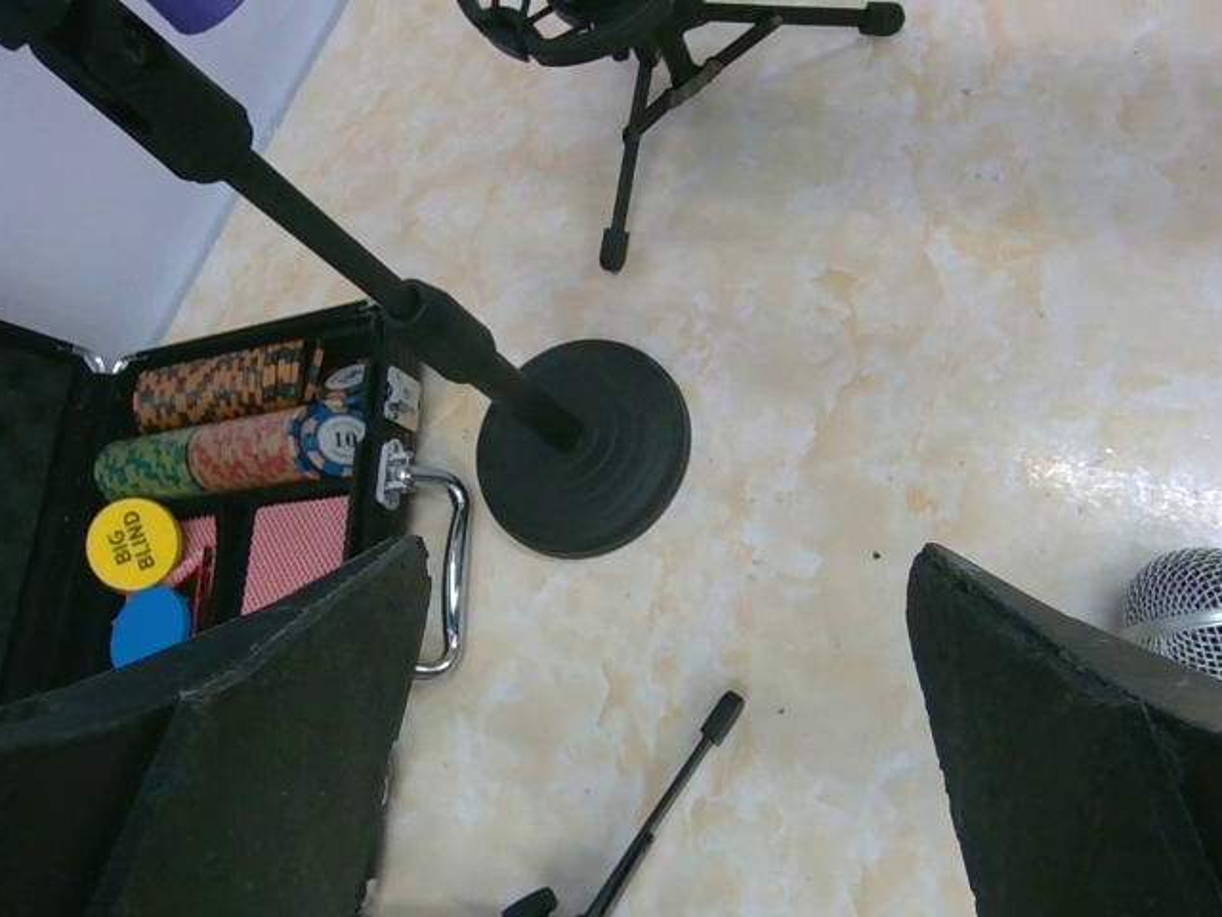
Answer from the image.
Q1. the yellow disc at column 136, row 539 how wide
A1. 5.0 centimetres.

